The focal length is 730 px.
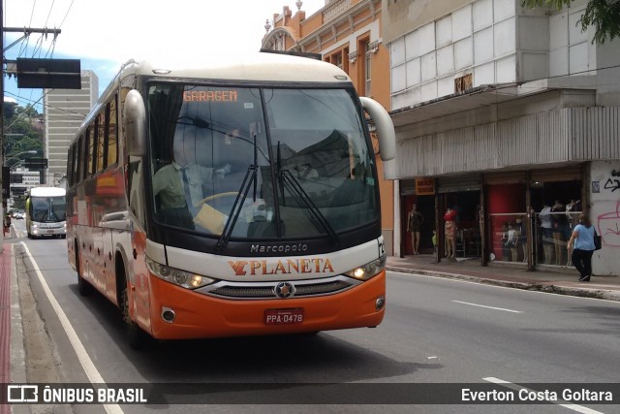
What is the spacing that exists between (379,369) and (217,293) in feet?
6.43

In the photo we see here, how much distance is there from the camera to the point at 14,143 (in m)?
67.4

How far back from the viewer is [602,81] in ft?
59.9

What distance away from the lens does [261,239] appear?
705cm

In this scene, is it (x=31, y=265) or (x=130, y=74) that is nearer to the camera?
(x=130, y=74)

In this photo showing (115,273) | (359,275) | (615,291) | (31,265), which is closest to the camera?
(359,275)

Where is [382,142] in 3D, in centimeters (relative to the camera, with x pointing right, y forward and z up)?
(80, 804, 72)

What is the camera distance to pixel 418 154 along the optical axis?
2561cm

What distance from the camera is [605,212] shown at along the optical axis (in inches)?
715

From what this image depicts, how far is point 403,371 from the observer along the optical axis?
24.6ft

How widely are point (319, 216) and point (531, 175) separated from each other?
48.0ft

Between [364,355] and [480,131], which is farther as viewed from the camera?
[480,131]

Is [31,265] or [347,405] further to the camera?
[31,265]

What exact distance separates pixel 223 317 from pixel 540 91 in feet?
46.4

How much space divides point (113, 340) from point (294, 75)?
4501mm

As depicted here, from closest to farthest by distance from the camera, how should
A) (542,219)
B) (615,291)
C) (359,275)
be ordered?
(359,275)
(615,291)
(542,219)

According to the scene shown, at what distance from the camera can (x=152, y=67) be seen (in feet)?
24.8

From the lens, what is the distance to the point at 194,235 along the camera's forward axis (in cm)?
694

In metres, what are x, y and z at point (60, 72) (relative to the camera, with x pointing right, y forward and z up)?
(-8.26, 24.06, 4.46)

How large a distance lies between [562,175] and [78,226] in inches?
489

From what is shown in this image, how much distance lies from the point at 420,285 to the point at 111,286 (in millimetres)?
9585

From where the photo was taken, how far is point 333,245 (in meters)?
7.27

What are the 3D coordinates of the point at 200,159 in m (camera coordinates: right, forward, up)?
(-1.09, 7.23, 0.47)
